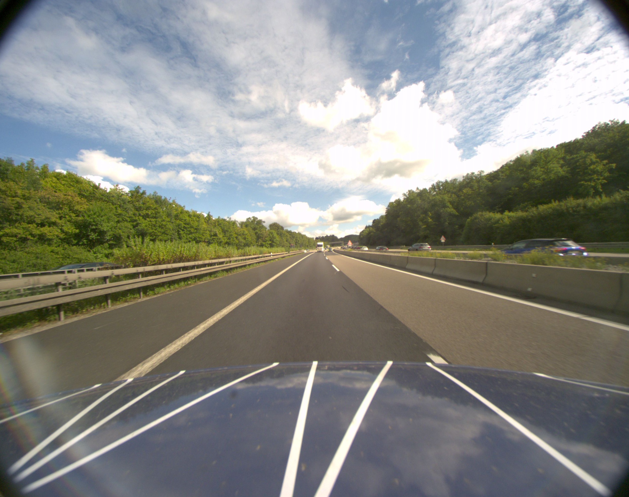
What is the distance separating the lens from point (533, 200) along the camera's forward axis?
6917 cm

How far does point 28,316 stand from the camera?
4.93 metres

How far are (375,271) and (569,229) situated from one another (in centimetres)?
3810

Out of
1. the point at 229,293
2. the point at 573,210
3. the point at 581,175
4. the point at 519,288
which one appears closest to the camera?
the point at 519,288

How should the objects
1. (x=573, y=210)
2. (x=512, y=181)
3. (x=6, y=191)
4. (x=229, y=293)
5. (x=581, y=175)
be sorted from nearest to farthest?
(x=229, y=293), (x=6, y=191), (x=573, y=210), (x=581, y=175), (x=512, y=181)

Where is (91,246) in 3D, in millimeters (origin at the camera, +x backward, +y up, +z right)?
(-25528, 510, -25912)

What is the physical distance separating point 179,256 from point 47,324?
5740 millimetres

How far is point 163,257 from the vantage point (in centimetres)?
1026

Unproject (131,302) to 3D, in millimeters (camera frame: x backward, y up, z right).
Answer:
(-8293, -1937, -6904)

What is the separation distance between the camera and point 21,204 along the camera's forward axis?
18.4 m

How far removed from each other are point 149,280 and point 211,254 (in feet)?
16.8

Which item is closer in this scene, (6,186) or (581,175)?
(6,186)

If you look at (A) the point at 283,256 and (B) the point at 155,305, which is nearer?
(B) the point at 155,305

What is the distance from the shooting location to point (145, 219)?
1356 inches

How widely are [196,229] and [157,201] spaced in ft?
29.7

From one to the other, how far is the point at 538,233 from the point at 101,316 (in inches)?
1999

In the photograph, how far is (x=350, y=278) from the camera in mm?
12076

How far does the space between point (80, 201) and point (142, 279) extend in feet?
79.5

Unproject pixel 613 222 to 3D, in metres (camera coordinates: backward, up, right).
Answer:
(-27.35, 3.48, 36.85)

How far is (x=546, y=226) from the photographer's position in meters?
34.1

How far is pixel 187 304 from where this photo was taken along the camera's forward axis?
7.21 m

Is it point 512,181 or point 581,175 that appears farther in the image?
point 512,181

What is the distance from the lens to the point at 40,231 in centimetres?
2048
